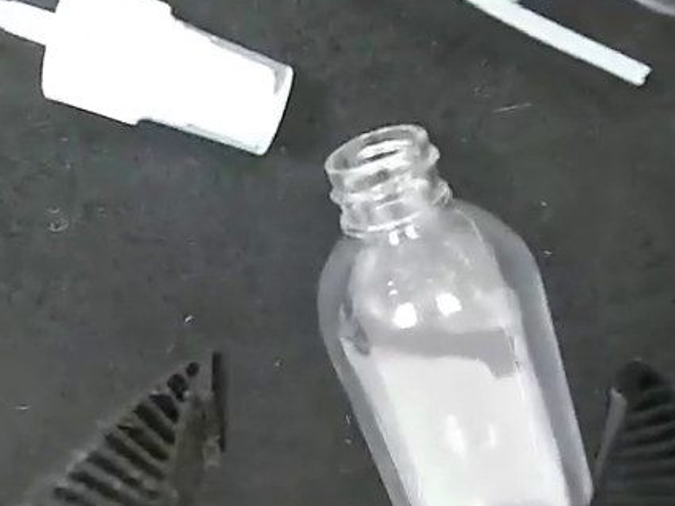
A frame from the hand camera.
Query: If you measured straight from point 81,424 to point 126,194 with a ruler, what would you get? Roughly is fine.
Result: Estimated: 6 cm.
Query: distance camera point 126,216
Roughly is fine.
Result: Point 126,216 sits about 15 cm away.
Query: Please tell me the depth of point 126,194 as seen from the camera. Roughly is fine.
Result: Roughly 15 cm from the viewpoint.
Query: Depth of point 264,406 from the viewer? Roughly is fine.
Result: Roughly 18 cm.
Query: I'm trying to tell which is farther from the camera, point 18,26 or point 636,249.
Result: Point 636,249, by depth.
